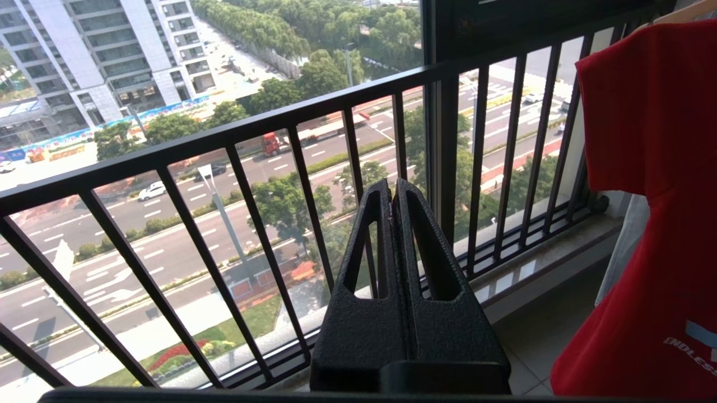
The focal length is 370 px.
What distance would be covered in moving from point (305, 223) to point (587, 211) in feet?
4.14

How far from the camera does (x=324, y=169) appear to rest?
86.9 centimetres

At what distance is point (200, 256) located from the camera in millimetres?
814

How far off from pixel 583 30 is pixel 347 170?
782 mm

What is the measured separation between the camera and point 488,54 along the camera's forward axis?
897 mm

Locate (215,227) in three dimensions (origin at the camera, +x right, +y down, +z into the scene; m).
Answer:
(-0.309, 0.046, 0.807)

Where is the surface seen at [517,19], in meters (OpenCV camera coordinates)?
(0.409, -0.473, 0.913)

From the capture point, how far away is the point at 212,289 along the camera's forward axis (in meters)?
0.86

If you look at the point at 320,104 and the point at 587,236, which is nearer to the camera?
the point at 320,104

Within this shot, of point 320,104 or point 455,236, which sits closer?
point 320,104

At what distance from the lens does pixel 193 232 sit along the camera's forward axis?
78.3 centimetres

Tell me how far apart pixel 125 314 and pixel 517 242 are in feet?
4.17

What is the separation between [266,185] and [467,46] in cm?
58.4

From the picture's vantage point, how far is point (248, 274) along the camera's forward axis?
89.0 cm

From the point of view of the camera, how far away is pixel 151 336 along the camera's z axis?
84.2cm

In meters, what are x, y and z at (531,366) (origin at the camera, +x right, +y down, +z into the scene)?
(0.680, 0.619, 1.393)

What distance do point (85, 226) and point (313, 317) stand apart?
598 millimetres

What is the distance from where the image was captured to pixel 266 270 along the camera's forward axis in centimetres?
90.6

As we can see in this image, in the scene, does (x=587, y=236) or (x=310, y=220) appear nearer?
(x=310, y=220)

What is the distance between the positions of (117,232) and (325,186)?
44.3cm

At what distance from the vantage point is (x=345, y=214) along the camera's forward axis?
3.110 ft
